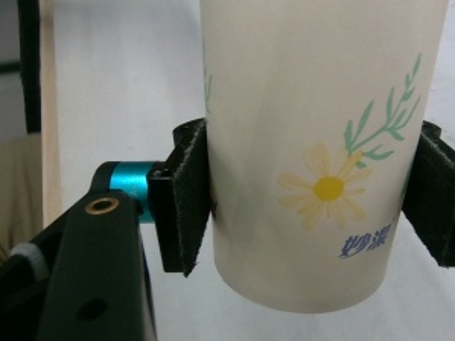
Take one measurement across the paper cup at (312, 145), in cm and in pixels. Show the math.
True size ≈ 4.6 cm
Endpoints: (209, 145), (416, 145)
Apparent size = 416 - 209 = 207 px
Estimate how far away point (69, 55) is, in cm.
29.6
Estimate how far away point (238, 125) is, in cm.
6.7
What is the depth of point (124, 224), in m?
0.060
